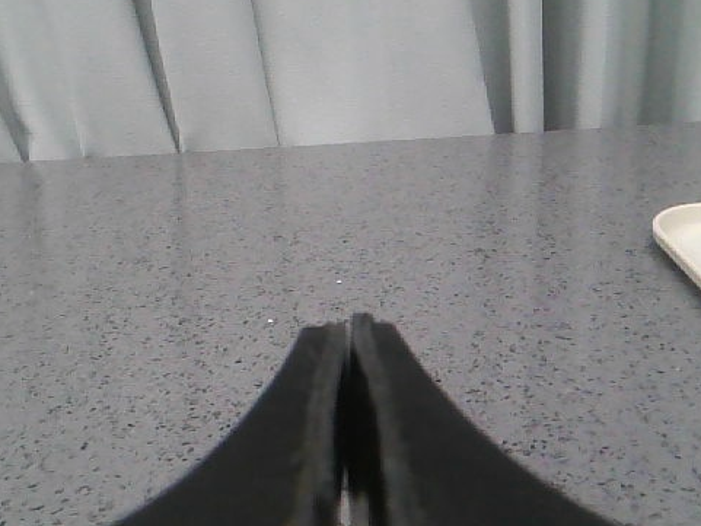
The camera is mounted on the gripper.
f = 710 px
Relative to the camera, the spot at pixel (531, 332) sits at a depth of 31.3 cm.
The camera is separated from the spot at pixel (35, 136) by 62.9 cm.
The picture puts the spot at pixel (446, 28) at a depth of 57.8 cm.
The distance separating the spot at pixel (325, 60) and the spot at pixel (611, 324) is roughly 36.9 cm.
In this image, the depth of the spot at pixel (331, 133) is roughly 62.3 cm.
Of the spot at pixel (258, 378) and the spot at pixel (325, 60), the more remote from the camera is the spot at pixel (325, 60).
